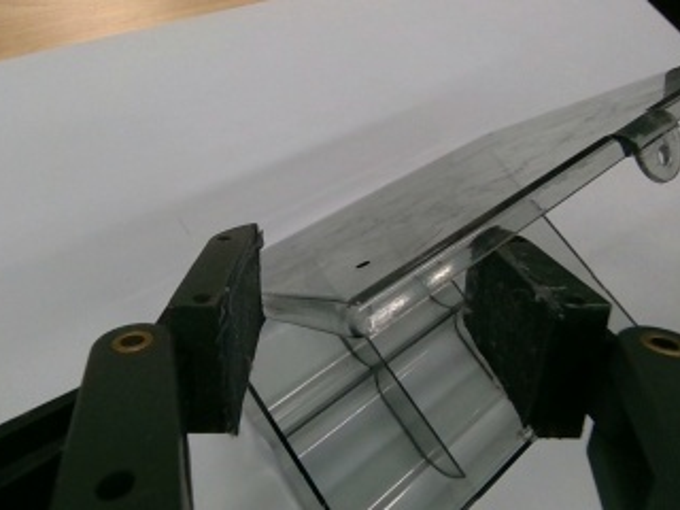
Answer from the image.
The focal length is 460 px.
point (190, 192) camera distance: 25 centimeters
point (18, 162) camera distance: 23 centimeters
point (457, 122) camera distance: 33 centimeters
point (224, 328) camera distance: 8 centimeters
point (292, 438) camera distance: 21 centimeters
point (132, 239) camera distance: 23 centimeters
